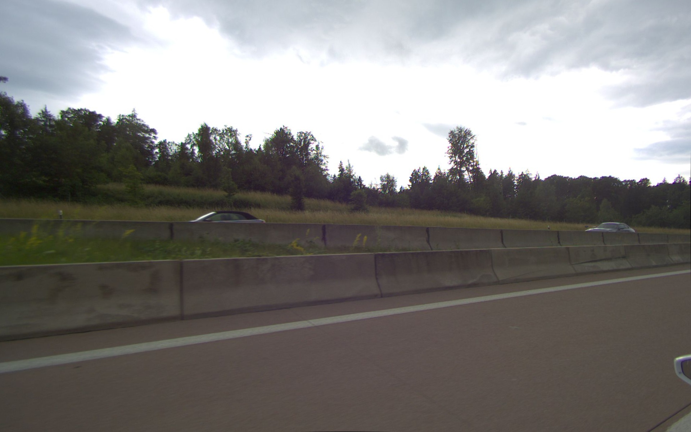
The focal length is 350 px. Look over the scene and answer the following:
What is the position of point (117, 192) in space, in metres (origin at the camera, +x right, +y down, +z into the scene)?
(-23.42, -2.52, 35.94)

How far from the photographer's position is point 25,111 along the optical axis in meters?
32.9

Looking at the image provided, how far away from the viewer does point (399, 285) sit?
7156mm

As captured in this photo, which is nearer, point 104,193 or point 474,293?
point 474,293

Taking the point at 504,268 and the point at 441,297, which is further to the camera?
the point at 504,268

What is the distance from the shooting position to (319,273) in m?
6.39

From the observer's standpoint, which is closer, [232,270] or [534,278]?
[232,270]

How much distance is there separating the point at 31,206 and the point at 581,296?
3300 cm

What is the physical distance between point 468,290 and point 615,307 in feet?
8.18

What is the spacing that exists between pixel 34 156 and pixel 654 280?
1705 inches

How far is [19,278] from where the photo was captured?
4328mm

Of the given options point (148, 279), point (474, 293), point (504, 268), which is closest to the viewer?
point (148, 279)

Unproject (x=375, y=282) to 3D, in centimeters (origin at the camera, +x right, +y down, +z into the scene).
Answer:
(54, 120, 694)

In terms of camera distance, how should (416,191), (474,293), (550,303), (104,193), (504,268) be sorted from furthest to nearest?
1. (416,191)
2. (104,193)
3. (504,268)
4. (474,293)
5. (550,303)

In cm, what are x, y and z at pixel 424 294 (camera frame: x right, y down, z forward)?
(148, 142, 691)

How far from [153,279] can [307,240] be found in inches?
161

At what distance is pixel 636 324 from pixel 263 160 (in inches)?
2113

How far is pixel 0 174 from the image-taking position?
30308 mm

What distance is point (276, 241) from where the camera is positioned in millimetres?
8017

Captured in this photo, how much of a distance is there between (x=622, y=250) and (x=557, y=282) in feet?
19.3

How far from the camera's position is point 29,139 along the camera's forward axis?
102ft

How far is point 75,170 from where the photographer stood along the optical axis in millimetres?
34524

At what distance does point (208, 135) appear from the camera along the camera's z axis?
55995 mm
